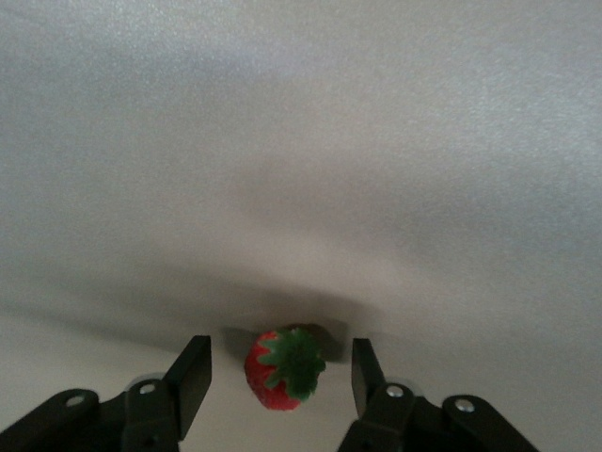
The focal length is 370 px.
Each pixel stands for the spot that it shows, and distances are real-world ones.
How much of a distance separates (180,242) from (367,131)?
3.33 inches

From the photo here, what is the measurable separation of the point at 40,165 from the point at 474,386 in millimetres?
203

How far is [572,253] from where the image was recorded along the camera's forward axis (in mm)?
139

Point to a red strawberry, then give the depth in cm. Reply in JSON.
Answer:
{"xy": [283, 369], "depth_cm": 14.3}

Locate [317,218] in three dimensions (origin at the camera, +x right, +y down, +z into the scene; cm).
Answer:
(0.5, -0.4, 14.1)

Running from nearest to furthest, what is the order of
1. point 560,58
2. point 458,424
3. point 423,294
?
point 458,424
point 560,58
point 423,294

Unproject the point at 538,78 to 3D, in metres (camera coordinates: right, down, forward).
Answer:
(0.078, -0.050, 0.120)

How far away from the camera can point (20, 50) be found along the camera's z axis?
12.8 cm

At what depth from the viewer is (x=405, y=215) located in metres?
0.14

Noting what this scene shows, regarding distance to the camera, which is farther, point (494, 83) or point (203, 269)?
point (203, 269)

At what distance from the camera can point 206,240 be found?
14.6cm

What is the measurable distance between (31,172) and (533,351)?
218 mm

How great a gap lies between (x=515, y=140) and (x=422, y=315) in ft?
0.25

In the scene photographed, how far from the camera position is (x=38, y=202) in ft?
0.48

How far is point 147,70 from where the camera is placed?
127 millimetres

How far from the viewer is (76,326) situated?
16.3cm

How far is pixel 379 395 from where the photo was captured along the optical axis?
112 mm

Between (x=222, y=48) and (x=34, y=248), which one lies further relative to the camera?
(x=34, y=248)
